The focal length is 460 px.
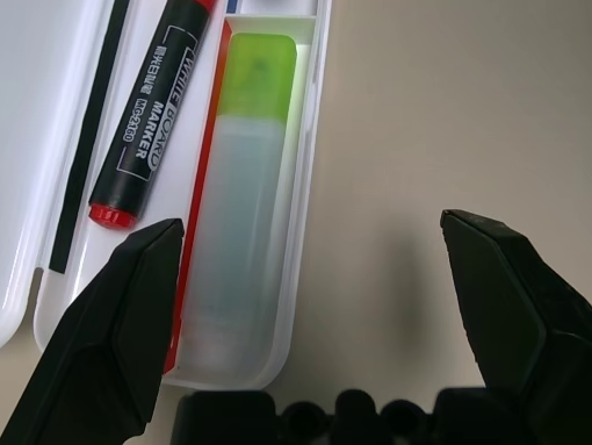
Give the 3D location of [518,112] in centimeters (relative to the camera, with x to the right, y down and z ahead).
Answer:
(8.2, -4.1, 17.2)

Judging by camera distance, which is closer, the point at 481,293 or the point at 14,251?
the point at 481,293

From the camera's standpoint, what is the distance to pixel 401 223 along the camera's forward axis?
6.49 inches

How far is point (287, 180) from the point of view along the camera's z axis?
16.5 cm

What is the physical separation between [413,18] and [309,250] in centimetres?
10.4

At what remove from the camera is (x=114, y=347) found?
0.253 feet

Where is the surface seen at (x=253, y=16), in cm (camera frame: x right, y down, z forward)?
(-1.6, -7.9, 17.4)

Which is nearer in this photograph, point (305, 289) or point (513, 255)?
point (513, 255)

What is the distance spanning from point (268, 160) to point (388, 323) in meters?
0.07

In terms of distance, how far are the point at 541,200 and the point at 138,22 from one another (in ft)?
0.56

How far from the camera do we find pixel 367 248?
164 millimetres

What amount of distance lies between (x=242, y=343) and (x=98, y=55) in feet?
0.41

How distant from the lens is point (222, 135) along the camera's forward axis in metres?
0.16

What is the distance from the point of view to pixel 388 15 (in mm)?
187

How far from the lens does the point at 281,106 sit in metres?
0.17

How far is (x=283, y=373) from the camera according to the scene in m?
0.15

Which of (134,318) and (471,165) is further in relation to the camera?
(471,165)

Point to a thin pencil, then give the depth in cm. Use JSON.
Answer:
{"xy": [203, 177], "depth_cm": 16.3}
